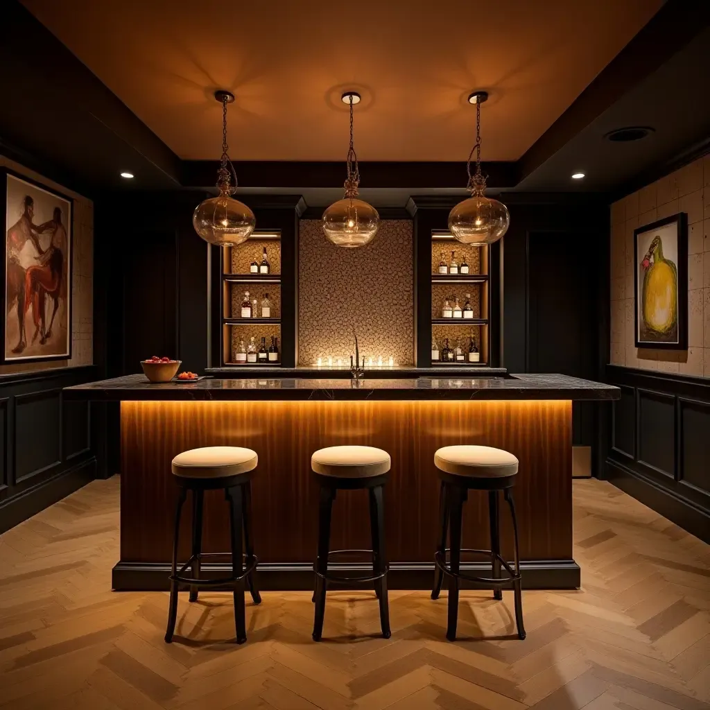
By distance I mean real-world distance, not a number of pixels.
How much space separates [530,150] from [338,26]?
2.48 meters

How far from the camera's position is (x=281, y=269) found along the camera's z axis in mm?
5484

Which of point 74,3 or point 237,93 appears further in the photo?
point 237,93

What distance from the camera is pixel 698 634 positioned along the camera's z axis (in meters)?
2.47

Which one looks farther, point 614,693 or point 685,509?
point 685,509

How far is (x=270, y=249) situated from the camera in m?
5.79

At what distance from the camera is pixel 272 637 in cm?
246

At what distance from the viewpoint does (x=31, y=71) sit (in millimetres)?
2762

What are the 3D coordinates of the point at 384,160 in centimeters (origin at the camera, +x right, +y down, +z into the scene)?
(28, -187, 494)

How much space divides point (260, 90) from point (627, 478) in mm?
4584

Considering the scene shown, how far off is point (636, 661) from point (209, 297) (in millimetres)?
4499

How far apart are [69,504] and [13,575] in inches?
57.6

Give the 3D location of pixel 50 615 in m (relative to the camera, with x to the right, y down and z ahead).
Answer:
(-1.57, 1.35, 2.66)

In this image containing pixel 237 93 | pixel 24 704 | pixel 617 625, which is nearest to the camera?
pixel 24 704

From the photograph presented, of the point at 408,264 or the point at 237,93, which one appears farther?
the point at 408,264

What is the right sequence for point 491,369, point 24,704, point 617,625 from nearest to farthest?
point 24,704 → point 617,625 → point 491,369

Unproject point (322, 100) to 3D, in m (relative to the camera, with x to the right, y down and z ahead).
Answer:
(-0.23, -1.80, 3.62)

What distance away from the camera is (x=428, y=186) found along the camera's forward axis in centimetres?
503

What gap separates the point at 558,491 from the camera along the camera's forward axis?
2.99 m

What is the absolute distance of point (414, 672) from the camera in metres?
2.20

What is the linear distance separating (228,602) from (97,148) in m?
3.40

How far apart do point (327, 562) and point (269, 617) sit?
15.7 inches

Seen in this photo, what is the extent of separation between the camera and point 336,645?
2389mm
